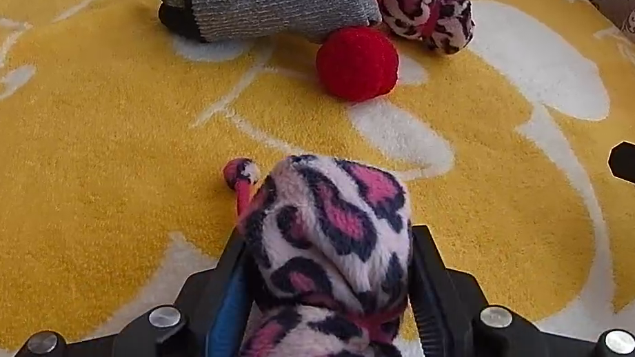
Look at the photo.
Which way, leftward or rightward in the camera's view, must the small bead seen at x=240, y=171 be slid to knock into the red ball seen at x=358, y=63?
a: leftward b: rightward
b
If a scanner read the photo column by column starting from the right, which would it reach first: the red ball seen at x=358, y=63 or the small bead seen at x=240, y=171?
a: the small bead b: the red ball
b
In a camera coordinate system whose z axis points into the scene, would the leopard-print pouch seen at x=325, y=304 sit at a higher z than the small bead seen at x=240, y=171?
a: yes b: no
b
